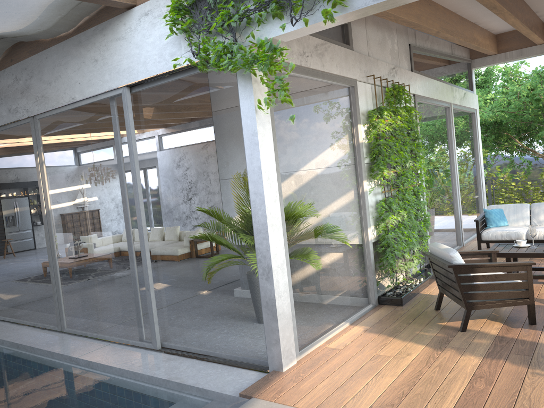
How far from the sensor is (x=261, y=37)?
12.2 ft

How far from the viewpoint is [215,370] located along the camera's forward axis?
4.23 m

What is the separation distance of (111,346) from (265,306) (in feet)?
7.26

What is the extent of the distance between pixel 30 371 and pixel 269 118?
3.59 m

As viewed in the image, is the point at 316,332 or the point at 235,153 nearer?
the point at 235,153

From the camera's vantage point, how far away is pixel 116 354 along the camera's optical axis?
4916 millimetres

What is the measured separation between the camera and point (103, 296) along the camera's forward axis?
5367 millimetres

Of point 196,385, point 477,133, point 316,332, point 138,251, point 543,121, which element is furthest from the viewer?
point 543,121

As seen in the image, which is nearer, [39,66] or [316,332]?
[316,332]

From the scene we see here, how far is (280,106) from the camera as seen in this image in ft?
13.9

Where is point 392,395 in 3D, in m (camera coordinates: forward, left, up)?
(3.35, -0.85, -1.36)

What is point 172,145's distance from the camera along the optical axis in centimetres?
458

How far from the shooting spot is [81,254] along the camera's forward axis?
5544mm

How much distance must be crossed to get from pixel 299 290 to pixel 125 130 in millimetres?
2398

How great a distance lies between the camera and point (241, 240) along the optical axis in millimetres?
4186

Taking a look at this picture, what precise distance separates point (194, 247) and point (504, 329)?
119 inches

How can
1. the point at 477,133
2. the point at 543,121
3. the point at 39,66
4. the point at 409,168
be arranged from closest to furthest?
the point at 39,66 → the point at 409,168 → the point at 477,133 → the point at 543,121

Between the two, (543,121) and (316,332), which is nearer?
(316,332)

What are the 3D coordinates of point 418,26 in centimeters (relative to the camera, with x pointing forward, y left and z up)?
(592, -184, 223)

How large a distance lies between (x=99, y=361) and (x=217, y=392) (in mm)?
1642

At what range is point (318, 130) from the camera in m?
4.75

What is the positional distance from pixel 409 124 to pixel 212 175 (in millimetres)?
3127

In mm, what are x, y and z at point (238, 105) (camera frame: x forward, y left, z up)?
(4045, 285, 841)
